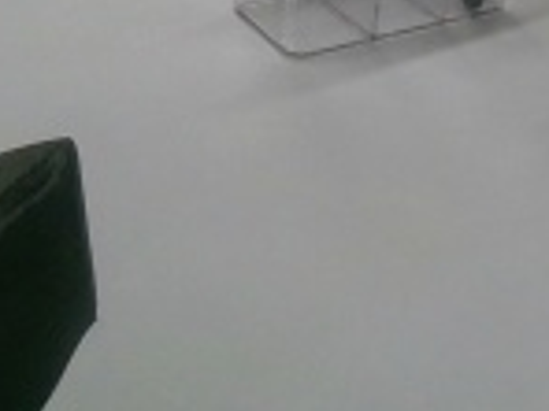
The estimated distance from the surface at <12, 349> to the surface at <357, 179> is 212 millimeters.
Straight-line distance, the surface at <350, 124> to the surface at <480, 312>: 102 millimeters.
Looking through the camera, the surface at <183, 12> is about 374 millimeters away.
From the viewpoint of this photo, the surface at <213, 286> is 242 millimeters away.
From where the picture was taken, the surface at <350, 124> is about 309 millimeters away.
